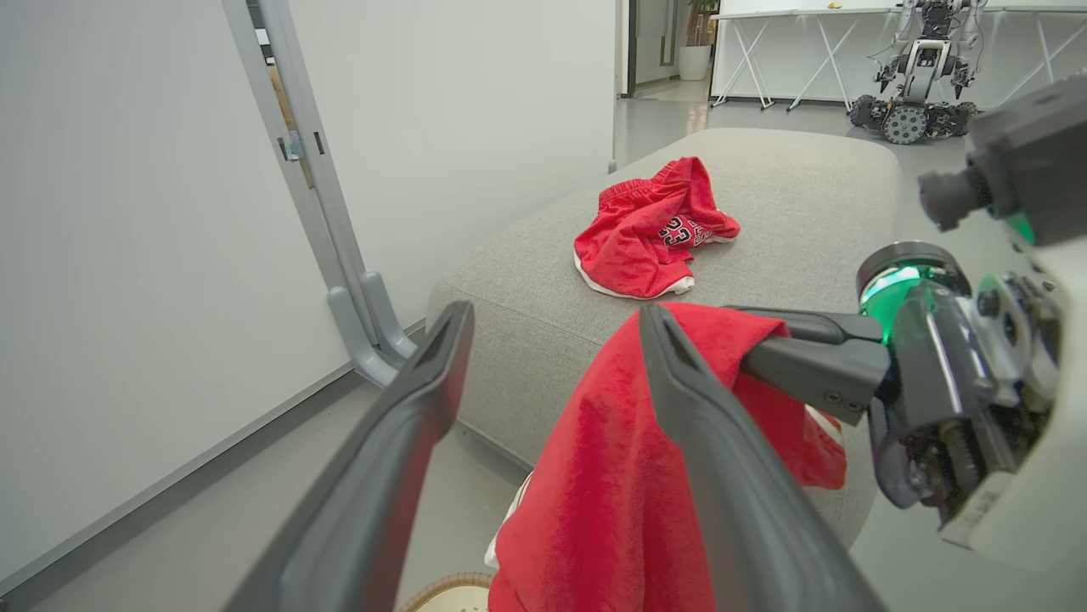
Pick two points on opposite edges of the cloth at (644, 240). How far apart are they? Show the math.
Physical span ~ 18.4 cm
Opposite edges: (583, 277), (714, 199)
Span in pixels = sqrt((714 - 583)**2 + (277 - 199)**2) = 152 px
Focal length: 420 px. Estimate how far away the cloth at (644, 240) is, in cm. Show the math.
Distance from the camera = focal length * physical span / span in pixels = 420 * 18.4 / 152 = 50.8 cm
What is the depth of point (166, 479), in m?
0.61
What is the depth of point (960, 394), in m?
0.11
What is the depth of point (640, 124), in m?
3.15
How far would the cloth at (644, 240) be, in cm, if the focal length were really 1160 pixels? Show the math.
Distance from the camera = focal length * physical span / span in pixels = 1160 * 18.4 / 152 = 140.4 cm
